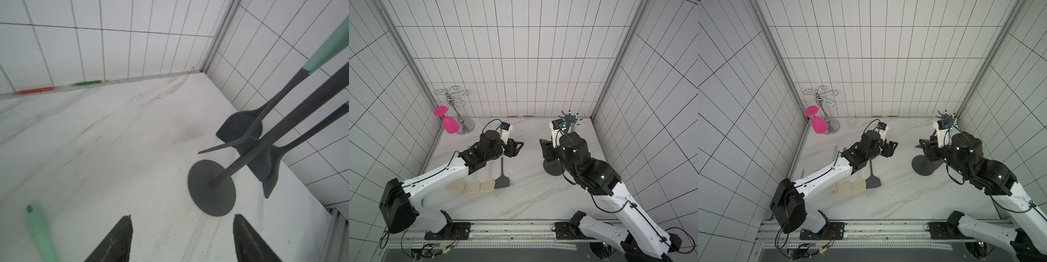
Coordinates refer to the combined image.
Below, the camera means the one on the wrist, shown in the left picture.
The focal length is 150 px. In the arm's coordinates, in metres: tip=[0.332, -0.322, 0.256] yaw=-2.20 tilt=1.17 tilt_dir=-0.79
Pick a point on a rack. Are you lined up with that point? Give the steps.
Rack: pixel (214, 200)
Going straight down, the gripper lands at: (134, 248)
Gap right in the image ≈ 0.176 m
Gap up in the image ≈ 0.093 m
Image right, in the arm's axes = (cos(yaw), sin(yaw)) = (cos(-2.20), sin(-2.20)) = (-0.589, -0.808)
Image up, in the arm's axes = (-sin(yaw), cos(yaw)) = (0.808, -0.589)
Move = gap right × image right + gap up × image up = 0.176 × (-0.589, -0.808) + 0.093 × (0.808, -0.589) = (-0.029, -0.197) m
Target = tip + move = (0.332, -0.322) + (-0.029, -0.197) = (0.303, -0.519) m
Length of the move = √((-0.029)² + (-0.197)²) = 0.199 m
Lined up (within 0.02 m)? 0.199 ≥ 0.02, so no
